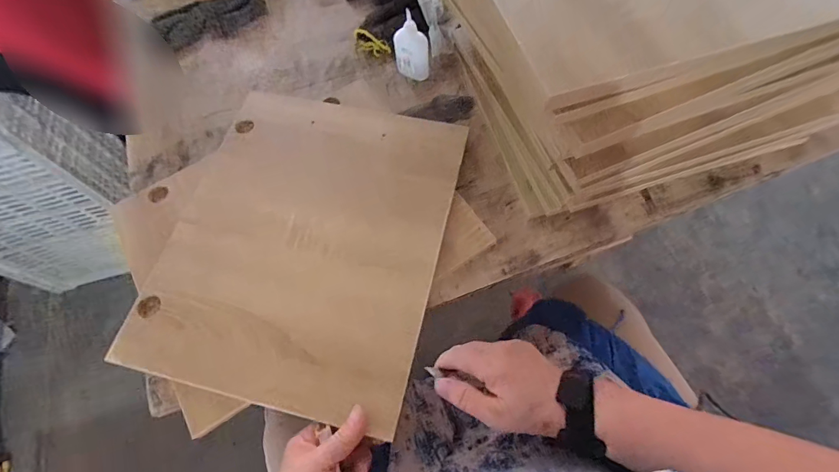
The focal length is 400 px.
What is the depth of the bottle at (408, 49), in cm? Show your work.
Opposite edges: (407, 8), (415, 80)
Real size ~ 9.8 cm
Size in pixels = sqrt((415 - 407)**2 + (80 - 8)**2) = 72 px
Distance = focal length * real size / size in pixels = 400 * 9.8 / 72 = 54.4 cm
